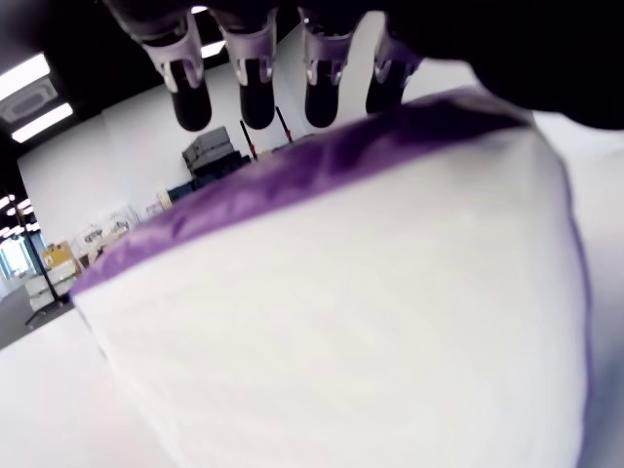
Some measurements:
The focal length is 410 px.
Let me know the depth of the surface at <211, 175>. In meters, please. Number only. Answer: 4.248
